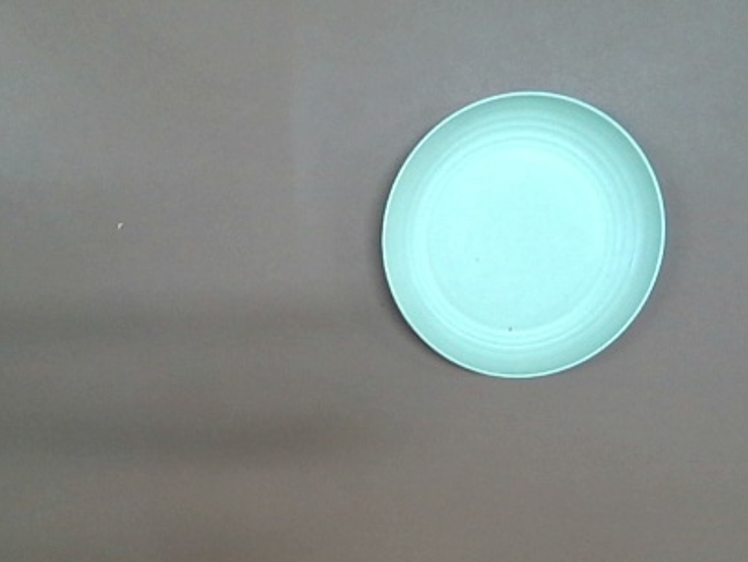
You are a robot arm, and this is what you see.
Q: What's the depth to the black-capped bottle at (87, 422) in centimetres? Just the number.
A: Not in this picture
Q: Measure the width of the green plate at (524, 234) from the image. Answer in centimetres. Just the number.
A: 22.7
